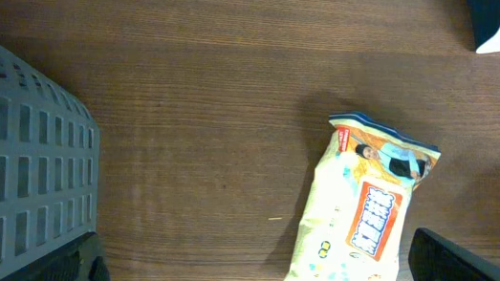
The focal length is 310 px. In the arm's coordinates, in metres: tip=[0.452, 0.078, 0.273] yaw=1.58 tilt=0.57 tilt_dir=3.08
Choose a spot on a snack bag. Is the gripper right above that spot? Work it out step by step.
Snack bag: at (376, 164)
Going straight down, the gripper lands at: (248, 192)
Offset right in the image ≈ 0.138 m
Offset up in the image ≈ 0.034 m
Image right, in the arm's axes = (cos(yaw), sin(yaw)) = (cos(1.58), sin(1.58)) = (-0.009, 1.000)
Image up, in the arm's axes = (-sin(yaw), cos(yaw)) = (-1.000, -0.009)
Move = offset right × image right + offset up × image up = 0.138 × (-0.009, 1.000) + 0.034 × (-1.000, -0.009) = (-0.035, 0.138) m
Target = tip + move = (0.452, 0.078) + (-0.035, 0.138) = (0.417, 0.216) m
Distance to move = √((-0.035)² + 0.138²) = 0.142 m
Lined up (within 0.02 m)? 0.142 ≥ 0.02, so no
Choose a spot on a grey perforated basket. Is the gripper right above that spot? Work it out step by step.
Grey perforated basket: at (25, 131)
Going straight down, the gripper lands at: (248, 192)
Offset right in the image ≈ -0.149 m
Offset up in the image ≈ 0.049 m
Image right, in the arm's axes = (cos(yaw), sin(yaw)) = (cos(1.58), sin(1.58)) = (-0.009, 1.000)
Image up, in the arm's axes = (-sin(yaw), cos(yaw)) = (-1.000, -0.009)
Move = offset right × image right + offset up × image up = -0.149 × (-0.009, 1.000) + 0.049 × (-1.000, -0.009) = (-0.048, -0.149) m
Target = tip + move = (0.452, 0.078) + (-0.048, -0.149) = (0.404, -0.071) m
Distance to move = √((-0.048)² + (-0.149)²) = 0.157 m
Lined up (within 0.02 m)? 0.157 ≥ 0.02, so no
